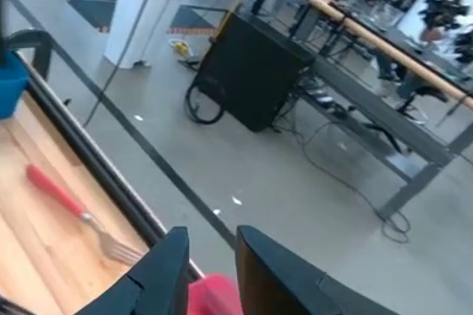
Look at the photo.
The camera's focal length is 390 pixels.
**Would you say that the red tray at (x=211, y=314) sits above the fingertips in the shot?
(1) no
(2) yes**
(1)

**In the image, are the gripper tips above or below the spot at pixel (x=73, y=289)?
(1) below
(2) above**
(2)

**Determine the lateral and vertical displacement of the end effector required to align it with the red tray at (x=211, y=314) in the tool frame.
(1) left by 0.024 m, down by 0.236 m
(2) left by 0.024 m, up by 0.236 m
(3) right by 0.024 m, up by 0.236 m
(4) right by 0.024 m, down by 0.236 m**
(4)

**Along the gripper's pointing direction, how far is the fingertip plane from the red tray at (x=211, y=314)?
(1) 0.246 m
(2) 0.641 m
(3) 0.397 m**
(1)

